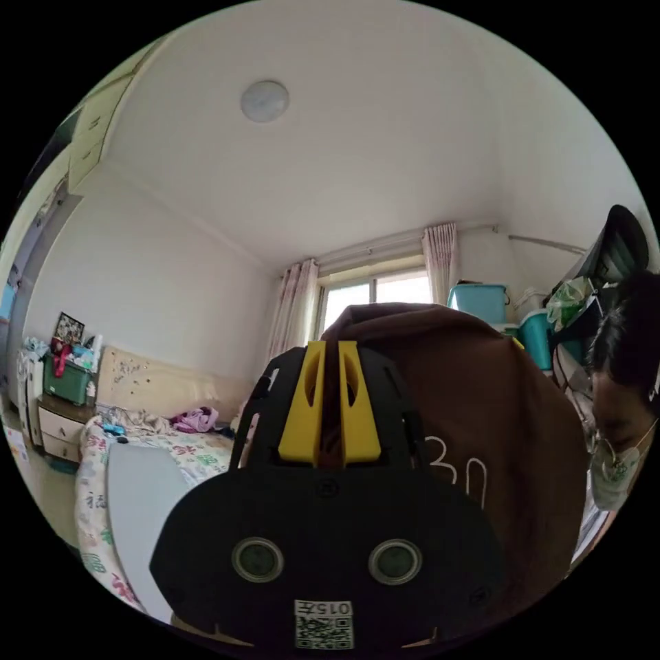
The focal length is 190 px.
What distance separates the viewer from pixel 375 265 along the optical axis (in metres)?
2.52

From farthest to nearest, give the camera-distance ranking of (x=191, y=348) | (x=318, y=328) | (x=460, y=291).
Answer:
(x=318, y=328) → (x=191, y=348) → (x=460, y=291)

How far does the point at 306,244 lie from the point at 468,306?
7.694ft

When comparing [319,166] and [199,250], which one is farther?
[199,250]

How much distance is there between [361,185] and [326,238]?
3.116 ft

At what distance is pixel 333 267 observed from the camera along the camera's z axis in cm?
286.1

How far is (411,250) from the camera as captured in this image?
224.3 centimetres

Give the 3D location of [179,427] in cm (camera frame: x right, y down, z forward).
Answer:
(-154.5, 91.7, 145.9)

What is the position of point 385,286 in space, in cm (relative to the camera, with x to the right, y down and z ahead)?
(72.4, -68.5, 252.8)

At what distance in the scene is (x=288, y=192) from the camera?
1804mm

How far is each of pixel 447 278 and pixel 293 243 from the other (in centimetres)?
212.5

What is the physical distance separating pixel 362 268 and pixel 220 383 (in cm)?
251.9

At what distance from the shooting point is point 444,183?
1446mm

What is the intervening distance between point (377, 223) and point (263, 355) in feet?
8.04

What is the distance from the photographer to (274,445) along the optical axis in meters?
0.06

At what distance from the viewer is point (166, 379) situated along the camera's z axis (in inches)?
64.41

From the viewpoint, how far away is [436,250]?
6.397ft

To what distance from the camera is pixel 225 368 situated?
238.8 centimetres

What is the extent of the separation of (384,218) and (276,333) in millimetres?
2149

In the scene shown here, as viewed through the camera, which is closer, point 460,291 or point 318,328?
point 460,291

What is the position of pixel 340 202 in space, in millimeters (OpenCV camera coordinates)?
(97, -1559, 1933)

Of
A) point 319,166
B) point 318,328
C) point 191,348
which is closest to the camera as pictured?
point 319,166
